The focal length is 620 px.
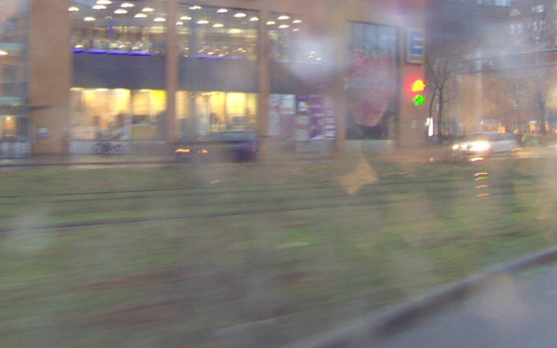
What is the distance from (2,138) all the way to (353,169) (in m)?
22.6

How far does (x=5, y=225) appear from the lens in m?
9.24

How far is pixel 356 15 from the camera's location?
52.5 meters

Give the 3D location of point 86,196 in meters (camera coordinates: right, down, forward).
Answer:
(-4.29, 0.51, 13.42)

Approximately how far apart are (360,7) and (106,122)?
24.3m

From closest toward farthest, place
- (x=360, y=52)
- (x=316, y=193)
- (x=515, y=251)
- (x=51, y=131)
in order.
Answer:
(x=515, y=251), (x=316, y=193), (x=51, y=131), (x=360, y=52)

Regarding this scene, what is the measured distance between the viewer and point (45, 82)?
127 feet

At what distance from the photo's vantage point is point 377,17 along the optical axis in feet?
178

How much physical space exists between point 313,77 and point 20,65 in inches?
947

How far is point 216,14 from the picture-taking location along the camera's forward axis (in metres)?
5.08

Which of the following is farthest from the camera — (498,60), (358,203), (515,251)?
(498,60)

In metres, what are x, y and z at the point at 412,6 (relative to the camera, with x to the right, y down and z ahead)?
(11.82, -14.56, 57.21)

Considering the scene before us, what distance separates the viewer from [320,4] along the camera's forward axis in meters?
50.2

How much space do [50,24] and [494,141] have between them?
91.6 feet

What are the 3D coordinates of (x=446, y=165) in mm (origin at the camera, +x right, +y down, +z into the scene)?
(6447, -375, 25740)

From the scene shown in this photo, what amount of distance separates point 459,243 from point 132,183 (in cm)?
1076

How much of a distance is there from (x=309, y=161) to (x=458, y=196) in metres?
11.3

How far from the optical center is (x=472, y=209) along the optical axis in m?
11.2

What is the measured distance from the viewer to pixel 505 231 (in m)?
8.47

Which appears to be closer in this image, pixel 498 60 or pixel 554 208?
pixel 554 208

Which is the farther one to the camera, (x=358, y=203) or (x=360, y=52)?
(x=360, y=52)

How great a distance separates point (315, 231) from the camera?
8675 millimetres

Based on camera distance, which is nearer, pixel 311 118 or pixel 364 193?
pixel 364 193
